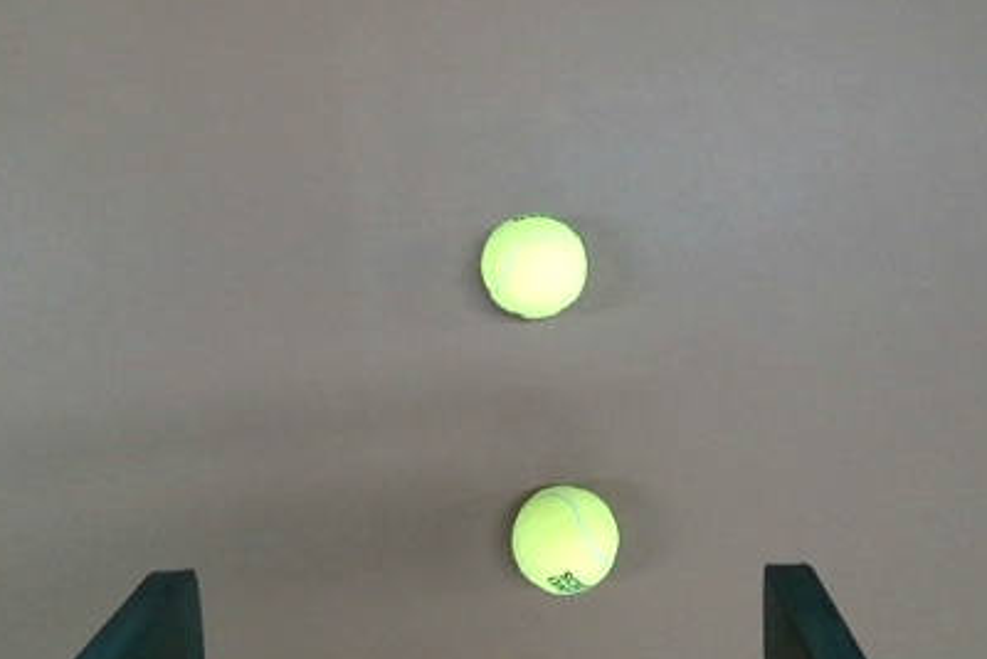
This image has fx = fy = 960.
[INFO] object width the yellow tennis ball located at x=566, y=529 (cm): 6.7
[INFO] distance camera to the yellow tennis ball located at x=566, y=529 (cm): 58.9
